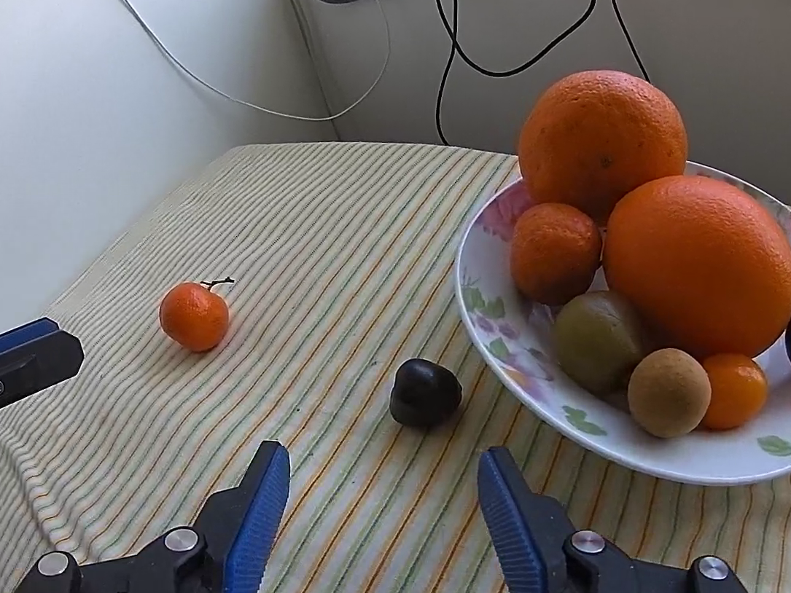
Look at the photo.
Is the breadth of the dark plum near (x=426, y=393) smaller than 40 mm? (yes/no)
yes
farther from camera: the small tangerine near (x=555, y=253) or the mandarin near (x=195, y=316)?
Looks like the mandarin.
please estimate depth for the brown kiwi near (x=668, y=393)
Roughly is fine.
Approximately 10 cm.
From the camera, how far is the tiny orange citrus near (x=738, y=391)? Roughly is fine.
I'd say 10 cm.
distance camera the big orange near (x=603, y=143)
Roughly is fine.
It's 14 cm away.
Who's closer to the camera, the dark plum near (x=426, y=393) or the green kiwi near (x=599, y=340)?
Closer: the green kiwi
